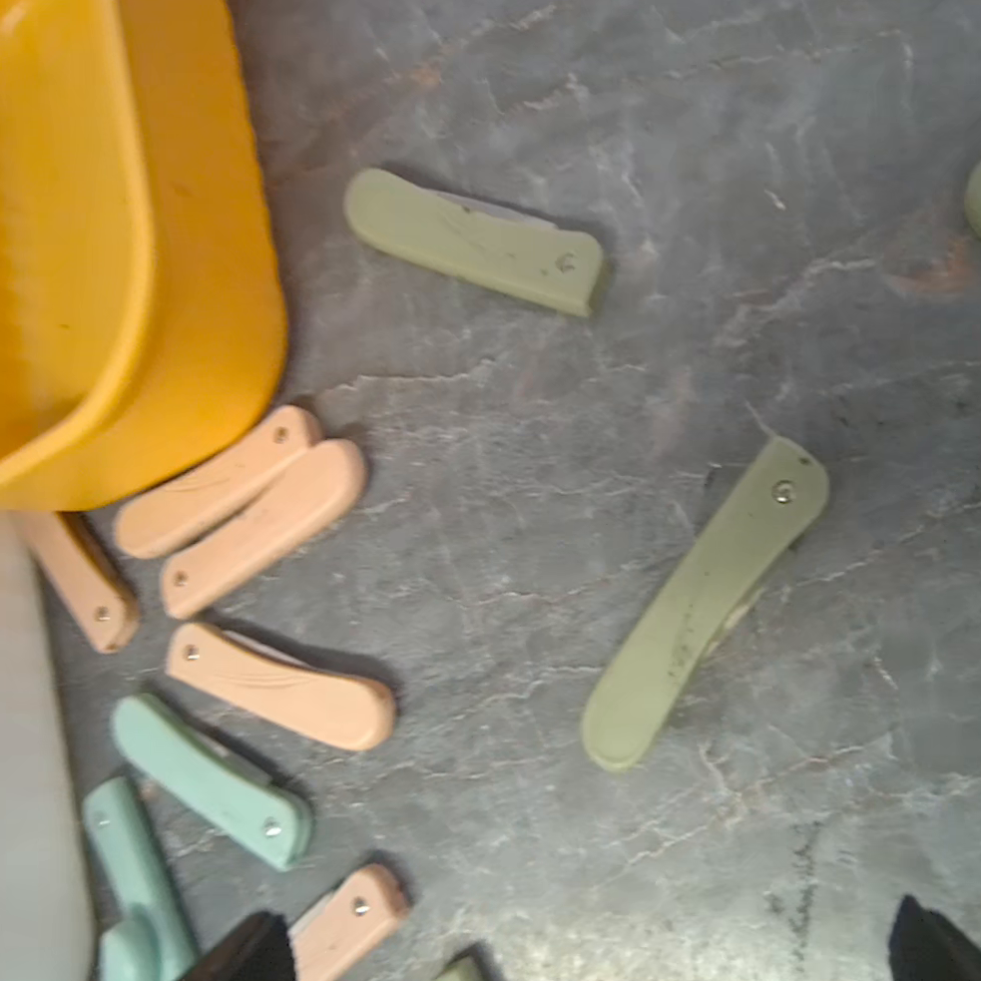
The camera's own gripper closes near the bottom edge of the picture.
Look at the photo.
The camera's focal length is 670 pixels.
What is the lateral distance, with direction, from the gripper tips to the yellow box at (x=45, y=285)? 23.1 centimeters to the left.
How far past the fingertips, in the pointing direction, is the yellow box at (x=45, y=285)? The yellow box at (x=45, y=285) is 24.1 centimeters ahead.
